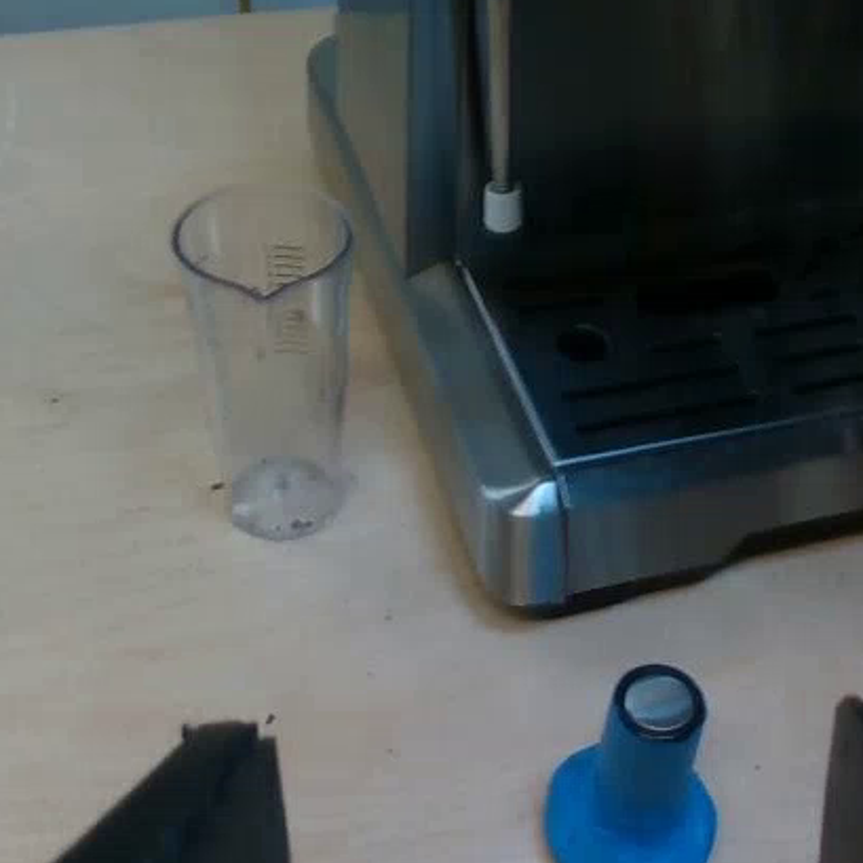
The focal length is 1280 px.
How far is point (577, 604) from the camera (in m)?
0.441
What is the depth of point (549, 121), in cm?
44.8
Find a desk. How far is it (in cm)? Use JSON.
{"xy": [17, 617], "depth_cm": 42.1}
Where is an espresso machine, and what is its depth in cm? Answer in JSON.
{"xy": [777, 423], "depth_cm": 42.7}
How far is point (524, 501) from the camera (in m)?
0.399
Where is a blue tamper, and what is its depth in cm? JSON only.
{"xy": [631, 798], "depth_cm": 34.5}
